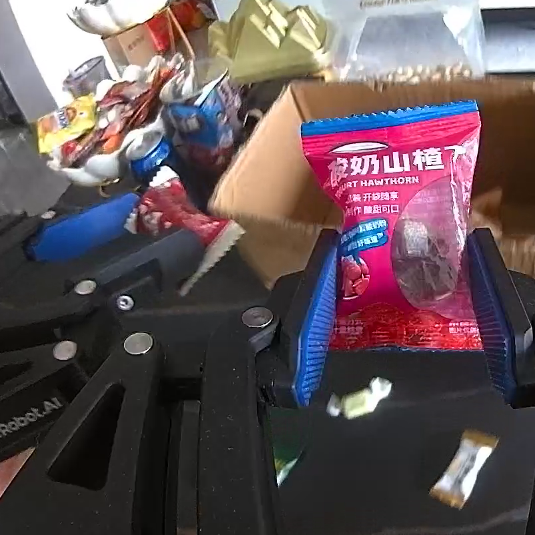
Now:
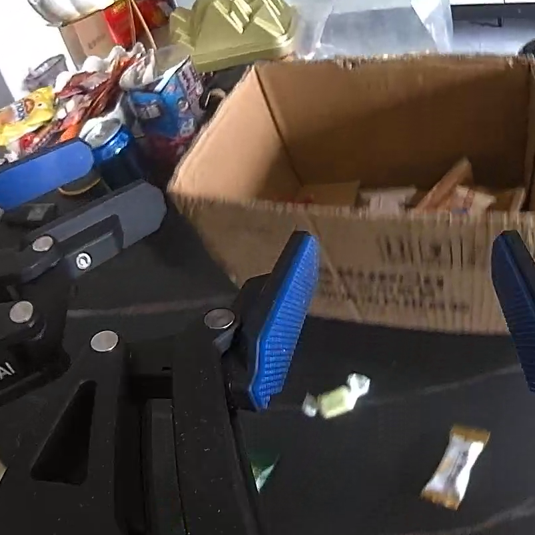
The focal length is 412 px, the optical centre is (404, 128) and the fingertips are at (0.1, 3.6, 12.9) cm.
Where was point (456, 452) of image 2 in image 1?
[465, 455]
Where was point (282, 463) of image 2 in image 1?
[304, 457]
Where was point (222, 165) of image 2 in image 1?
[260, 184]
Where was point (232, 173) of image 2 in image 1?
[269, 192]
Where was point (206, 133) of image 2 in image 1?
[244, 153]
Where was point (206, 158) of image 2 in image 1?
[244, 177]
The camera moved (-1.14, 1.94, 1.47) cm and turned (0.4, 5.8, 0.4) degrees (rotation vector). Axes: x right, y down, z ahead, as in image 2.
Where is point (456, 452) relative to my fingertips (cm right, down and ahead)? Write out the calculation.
In image 1: (465, 455)
Lens distortion: too large to triangulate
Depth by eye ≈ 20.4 cm
Right of the camera ≈ 3.4 cm
Down from the camera ≈ 21.0 cm
Offset = (right, down, depth) - fingertips = (3.4, 21.0, 20.4) - (0.1, 3.6, 12.9) = (3.3, 17.4, 7.5) cm
Is that point where the fingertips would close? no
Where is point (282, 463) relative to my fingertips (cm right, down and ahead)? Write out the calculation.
In image 1: (304, 457)
Lens distortion: too large to triangulate
Depth by eye ≈ 20.9 cm
Right of the camera ≈ -8.7 cm
Down from the camera ≈ 23.7 cm
Offset = (right, down, depth) - fingertips = (-8.7, 23.7, 20.9) - (0.1, 3.6, 12.9) = (-8.8, 20.1, 8.0) cm
Is that point where the fingertips would close? no
